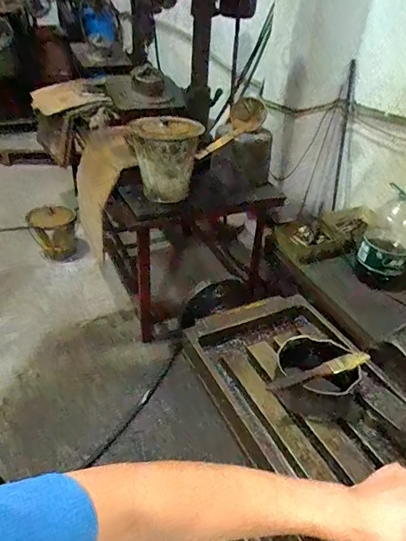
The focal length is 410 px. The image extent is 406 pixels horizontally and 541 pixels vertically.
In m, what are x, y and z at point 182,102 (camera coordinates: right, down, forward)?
(-0.085, -0.687, 1.690)

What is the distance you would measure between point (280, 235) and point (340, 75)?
0.871m

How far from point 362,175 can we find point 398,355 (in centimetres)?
156.5

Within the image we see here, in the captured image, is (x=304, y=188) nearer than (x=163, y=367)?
No

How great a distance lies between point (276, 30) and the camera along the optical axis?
2035mm

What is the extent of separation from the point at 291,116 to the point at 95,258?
1.253m

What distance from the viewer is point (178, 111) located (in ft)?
5.821

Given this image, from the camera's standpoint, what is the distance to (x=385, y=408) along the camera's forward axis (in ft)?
1.782

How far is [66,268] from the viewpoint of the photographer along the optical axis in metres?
2.196

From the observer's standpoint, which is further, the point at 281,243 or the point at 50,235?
the point at 50,235

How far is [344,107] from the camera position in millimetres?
2040

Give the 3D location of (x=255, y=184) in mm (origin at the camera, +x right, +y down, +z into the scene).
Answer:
(229, -374, 1806)

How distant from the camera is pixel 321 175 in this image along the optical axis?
2.218m

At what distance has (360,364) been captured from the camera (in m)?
0.554

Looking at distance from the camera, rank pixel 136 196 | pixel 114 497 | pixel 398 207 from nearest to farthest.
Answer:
pixel 114 497
pixel 398 207
pixel 136 196

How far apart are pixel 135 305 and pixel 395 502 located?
5.415 ft

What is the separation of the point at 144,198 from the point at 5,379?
888 millimetres

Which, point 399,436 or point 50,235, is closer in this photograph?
point 399,436

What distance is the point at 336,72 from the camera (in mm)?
1983

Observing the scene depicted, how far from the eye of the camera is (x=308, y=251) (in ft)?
5.659

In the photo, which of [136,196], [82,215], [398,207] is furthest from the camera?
[82,215]

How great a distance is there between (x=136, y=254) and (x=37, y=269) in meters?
0.537

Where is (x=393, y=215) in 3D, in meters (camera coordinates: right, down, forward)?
(0.660, -0.190, 1.437)
